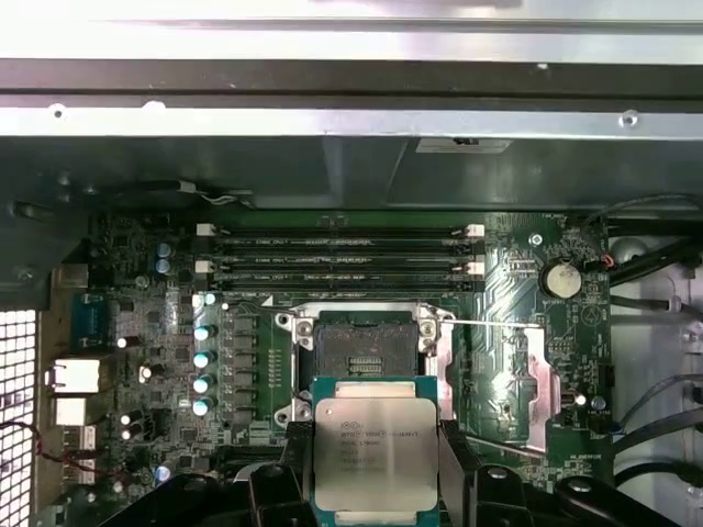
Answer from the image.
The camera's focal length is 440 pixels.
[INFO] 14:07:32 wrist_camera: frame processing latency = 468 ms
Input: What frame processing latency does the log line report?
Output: 468 ms
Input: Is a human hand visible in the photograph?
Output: No, none is visible.
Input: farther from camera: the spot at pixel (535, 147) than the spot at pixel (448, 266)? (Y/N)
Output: N
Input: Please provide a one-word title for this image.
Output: Hardware
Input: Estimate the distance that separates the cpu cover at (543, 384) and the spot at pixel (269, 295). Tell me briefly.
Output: My estimate is 14.8 centimetres.
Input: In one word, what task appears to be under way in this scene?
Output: Assembly
